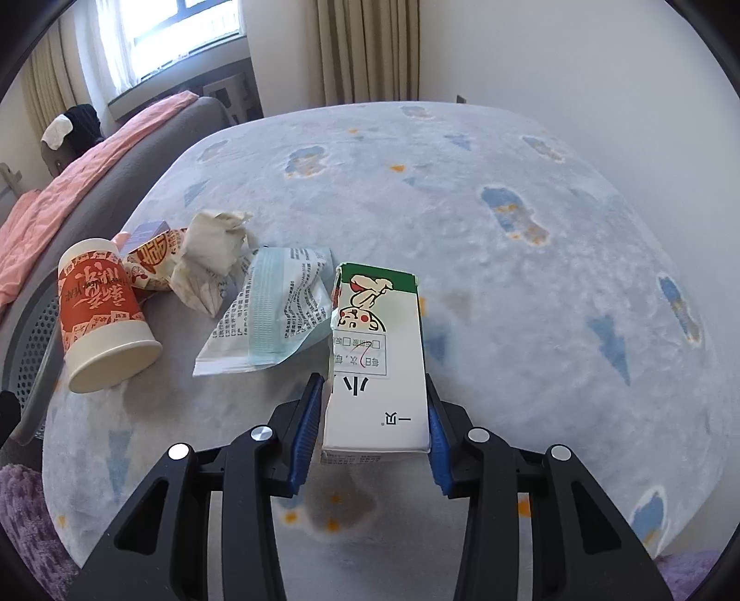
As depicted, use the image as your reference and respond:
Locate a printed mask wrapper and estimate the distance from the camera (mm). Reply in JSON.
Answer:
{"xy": [273, 305], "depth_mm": 116}

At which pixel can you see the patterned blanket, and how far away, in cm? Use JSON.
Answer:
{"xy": [509, 278], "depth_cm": 18.0}

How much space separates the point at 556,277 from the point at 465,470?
17.3cm

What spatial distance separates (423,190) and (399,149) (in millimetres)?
97

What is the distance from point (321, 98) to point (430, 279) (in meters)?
1.84

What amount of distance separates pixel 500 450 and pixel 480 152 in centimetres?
33.9

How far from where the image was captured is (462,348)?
153 millimetres

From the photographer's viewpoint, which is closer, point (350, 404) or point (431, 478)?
point (350, 404)

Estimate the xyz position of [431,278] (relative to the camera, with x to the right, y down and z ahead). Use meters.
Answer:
(0.039, -0.020, 0.182)

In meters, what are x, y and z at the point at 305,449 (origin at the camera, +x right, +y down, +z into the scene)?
(-0.021, 0.044, 0.079)

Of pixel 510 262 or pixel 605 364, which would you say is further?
pixel 510 262

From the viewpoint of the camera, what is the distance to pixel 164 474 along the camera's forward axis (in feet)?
0.16

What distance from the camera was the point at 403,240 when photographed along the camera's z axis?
203 mm

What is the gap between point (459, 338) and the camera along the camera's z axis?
0.16m

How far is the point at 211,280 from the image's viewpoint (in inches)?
5.58

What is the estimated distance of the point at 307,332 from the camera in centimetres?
11.2

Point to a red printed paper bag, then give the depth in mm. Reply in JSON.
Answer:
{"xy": [155, 259], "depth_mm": 172}

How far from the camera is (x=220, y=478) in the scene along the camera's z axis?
0.199 feet

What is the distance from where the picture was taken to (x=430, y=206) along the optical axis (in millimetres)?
226

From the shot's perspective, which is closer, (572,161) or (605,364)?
(605,364)
